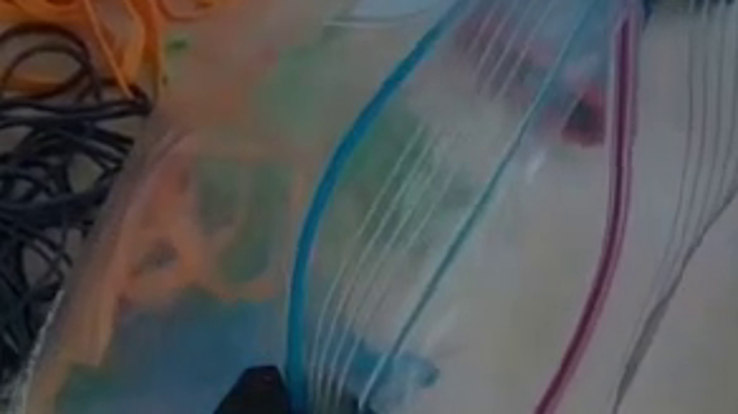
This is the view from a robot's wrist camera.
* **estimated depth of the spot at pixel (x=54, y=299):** 0.248 m
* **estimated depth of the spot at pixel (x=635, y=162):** 0.420 m
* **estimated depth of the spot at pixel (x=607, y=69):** 0.421 m
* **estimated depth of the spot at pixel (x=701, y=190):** 0.442 m
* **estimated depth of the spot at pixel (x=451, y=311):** 0.343 m
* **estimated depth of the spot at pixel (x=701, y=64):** 0.460 m
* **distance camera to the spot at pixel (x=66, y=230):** 0.253 m
